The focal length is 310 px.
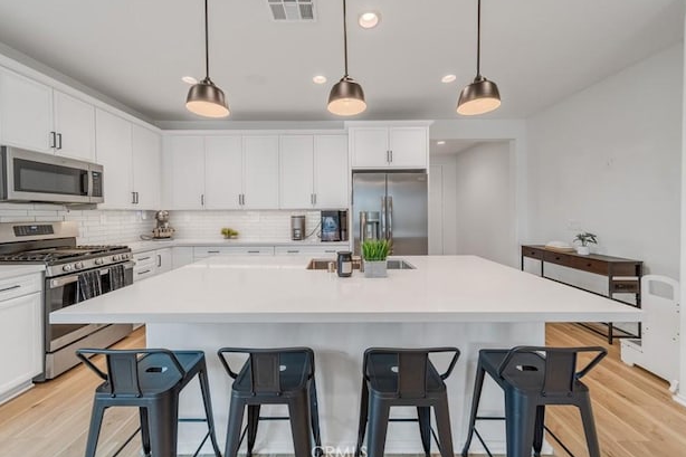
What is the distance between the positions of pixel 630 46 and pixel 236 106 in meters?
4.04

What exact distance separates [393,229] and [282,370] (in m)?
2.79

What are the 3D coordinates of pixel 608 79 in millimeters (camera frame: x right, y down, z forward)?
(2787, -1564, 3256)

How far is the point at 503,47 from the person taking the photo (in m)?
2.61

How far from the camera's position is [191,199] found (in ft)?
14.0

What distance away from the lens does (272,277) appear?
182 centimetres

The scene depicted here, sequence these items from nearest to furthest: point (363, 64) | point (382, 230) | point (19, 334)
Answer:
point (19, 334) < point (363, 64) < point (382, 230)

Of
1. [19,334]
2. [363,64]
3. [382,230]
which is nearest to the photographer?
[19,334]

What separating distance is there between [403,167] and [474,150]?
289cm

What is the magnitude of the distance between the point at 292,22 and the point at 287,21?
0.03 meters

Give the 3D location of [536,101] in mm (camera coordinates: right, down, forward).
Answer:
(2453, -1616, 3918)

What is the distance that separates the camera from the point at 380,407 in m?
1.20

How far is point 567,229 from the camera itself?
3.91m

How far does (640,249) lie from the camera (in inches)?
115

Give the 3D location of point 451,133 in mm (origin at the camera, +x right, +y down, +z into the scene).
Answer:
(1637, -1433, 4649)

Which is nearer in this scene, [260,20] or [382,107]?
[260,20]

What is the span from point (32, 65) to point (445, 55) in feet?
12.1

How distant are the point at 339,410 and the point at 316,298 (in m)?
0.69

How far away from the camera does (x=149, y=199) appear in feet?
13.0

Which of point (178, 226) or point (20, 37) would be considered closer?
point (20, 37)

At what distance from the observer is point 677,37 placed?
8.24ft

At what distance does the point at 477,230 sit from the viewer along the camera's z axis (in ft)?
20.0
